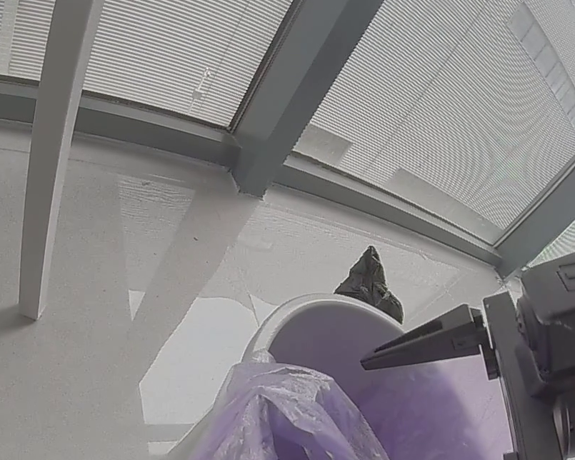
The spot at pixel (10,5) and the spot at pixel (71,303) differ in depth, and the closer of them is the spot at pixel (71,303).
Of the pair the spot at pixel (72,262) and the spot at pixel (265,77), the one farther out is the spot at pixel (265,77).
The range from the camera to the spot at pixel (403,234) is 127.6 cm.
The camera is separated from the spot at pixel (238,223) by 74.8 cm.
